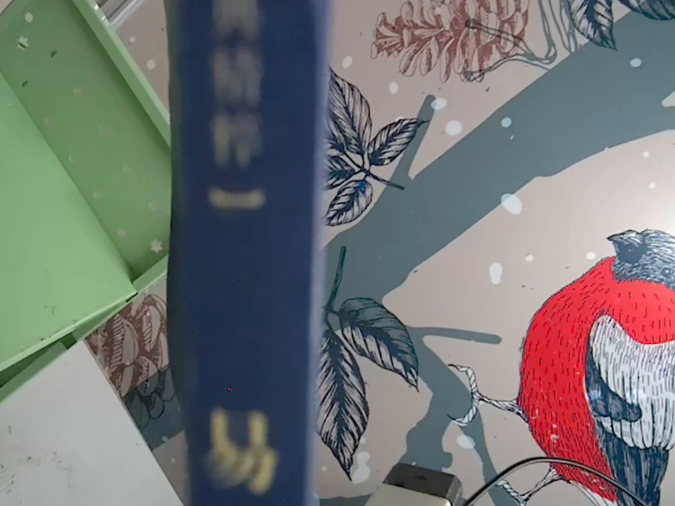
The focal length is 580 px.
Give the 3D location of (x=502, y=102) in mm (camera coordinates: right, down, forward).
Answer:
(177, -159, 697)

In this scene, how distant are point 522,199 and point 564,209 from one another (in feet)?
0.143

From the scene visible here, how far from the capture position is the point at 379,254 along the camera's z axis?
0.736 metres

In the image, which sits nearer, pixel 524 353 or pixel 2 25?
pixel 2 25

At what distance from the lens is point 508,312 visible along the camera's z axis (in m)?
0.724

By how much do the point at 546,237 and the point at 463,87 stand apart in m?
0.184

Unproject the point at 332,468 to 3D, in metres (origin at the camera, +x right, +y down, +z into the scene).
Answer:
(-0.013, 0.266, 0.782)

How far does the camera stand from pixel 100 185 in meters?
0.382

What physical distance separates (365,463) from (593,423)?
26.7 cm

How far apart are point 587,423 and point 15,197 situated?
66.2 centimetres

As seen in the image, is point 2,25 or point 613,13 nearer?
point 2,25

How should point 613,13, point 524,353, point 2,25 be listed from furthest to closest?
point 524,353
point 613,13
point 2,25

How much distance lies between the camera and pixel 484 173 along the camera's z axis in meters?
0.708

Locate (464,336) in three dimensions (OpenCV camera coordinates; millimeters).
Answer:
(143, 93, 734)

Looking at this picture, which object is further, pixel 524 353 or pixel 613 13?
pixel 524 353

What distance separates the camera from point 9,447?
0.546 m

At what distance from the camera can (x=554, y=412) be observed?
2.411 feet

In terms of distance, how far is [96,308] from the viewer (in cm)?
33.0

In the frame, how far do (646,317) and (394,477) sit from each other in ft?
1.788

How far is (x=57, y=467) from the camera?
59.1cm

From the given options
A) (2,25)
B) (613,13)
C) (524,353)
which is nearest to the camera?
(2,25)

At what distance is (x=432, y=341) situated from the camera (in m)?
0.741

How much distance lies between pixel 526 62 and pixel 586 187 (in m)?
0.144
